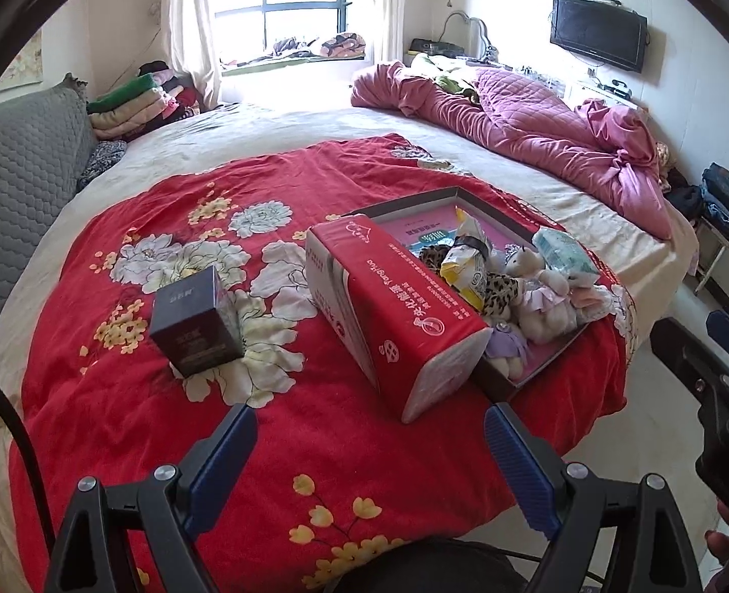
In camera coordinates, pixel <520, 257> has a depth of 30 cm.
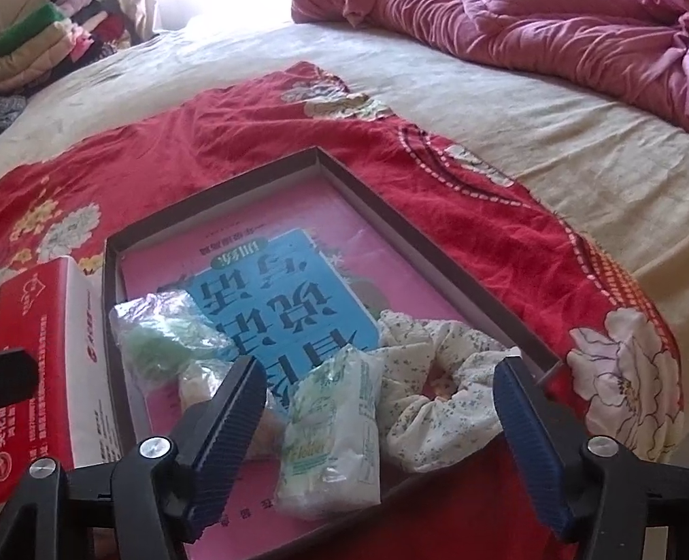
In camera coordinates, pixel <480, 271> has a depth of 29 cm.
